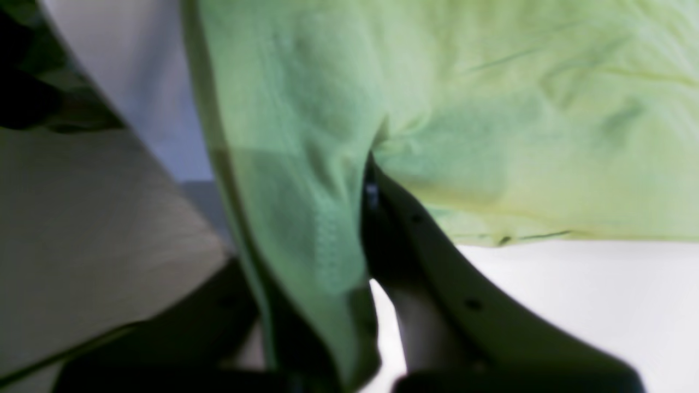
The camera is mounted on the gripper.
Query: If I'm looking through this camera, how far away is pixel x=417, y=254?
Result: Around 2.8 inches
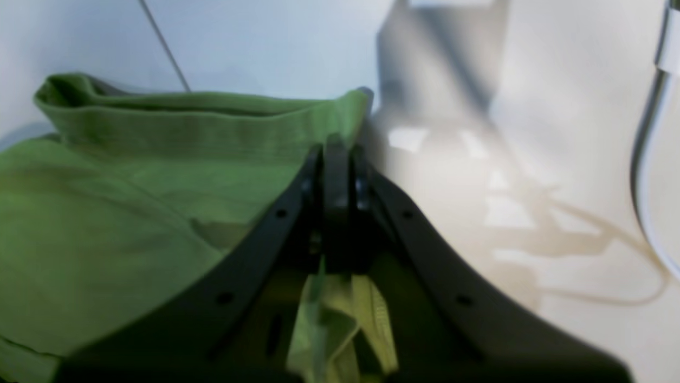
Query: If I'm looking through this camera, how far away is pixel x=404, y=57?
Result: Around 3.9 inches
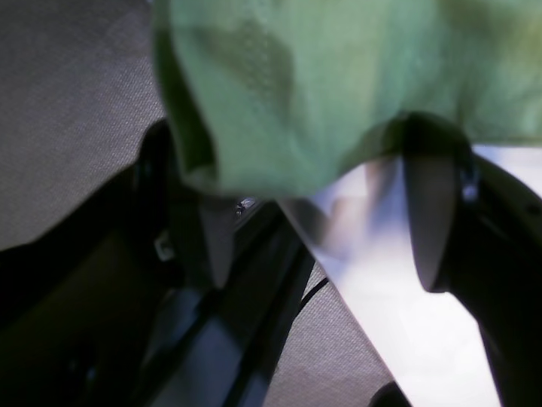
Query: If I'm looking through this camera, how far away is pixel x=455, y=273?
Result: Around 3.4 inches
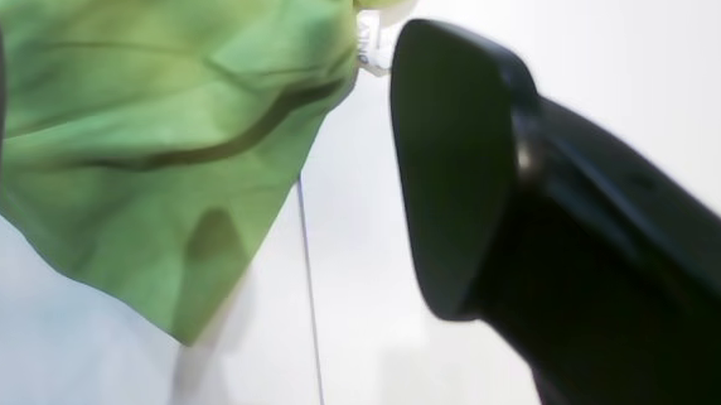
Query: If I'm looking through this camera, how far away is pixel x=600, y=197?
Result: Around 3.0 inches
